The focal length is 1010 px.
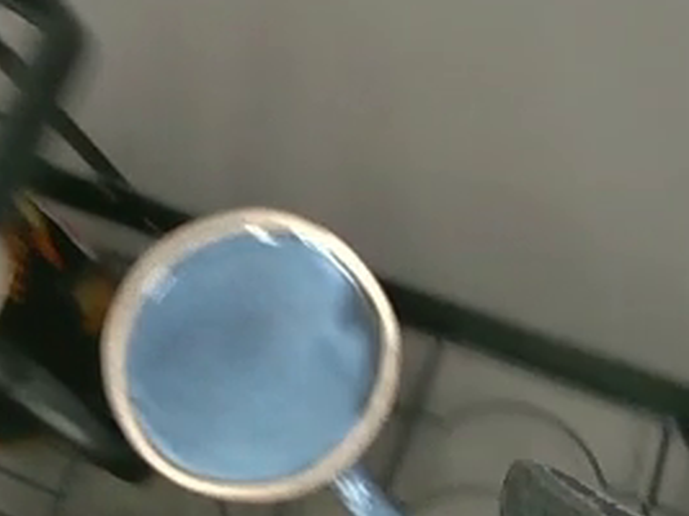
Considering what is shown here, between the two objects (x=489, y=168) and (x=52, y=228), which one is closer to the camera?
(x=52, y=228)

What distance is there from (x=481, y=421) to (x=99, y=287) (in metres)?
0.16

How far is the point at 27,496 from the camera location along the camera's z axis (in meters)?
0.42

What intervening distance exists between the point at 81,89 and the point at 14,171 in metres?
0.30

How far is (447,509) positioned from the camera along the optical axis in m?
0.39

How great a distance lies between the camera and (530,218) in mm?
440

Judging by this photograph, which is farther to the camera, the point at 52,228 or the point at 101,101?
the point at 101,101

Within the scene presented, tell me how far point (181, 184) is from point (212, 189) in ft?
0.05

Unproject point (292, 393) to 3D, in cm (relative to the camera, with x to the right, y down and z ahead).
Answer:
(-1.7, 4.4, 32.6)

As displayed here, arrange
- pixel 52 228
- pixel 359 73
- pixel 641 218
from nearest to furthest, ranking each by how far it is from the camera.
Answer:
1. pixel 52 228
2. pixel 641 218
3. pixel 359 73

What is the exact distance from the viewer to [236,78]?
484 mm

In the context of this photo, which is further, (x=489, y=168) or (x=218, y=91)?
(x=218, y=91)

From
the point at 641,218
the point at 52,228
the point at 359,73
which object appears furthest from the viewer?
the point at 359,73

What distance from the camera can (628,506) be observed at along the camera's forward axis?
38.4cm

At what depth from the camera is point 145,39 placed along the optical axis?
500 millimetres

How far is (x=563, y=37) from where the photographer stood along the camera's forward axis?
0.46 meters

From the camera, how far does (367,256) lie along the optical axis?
1.461 ft

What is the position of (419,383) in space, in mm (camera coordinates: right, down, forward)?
(29, 51, 409)

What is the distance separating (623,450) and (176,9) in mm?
292

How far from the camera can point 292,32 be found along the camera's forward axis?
48.7cm

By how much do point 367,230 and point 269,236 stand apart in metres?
0.12

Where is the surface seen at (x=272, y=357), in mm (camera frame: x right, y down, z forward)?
(-24, 33, 330)

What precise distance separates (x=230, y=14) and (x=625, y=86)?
18.5 centimetres
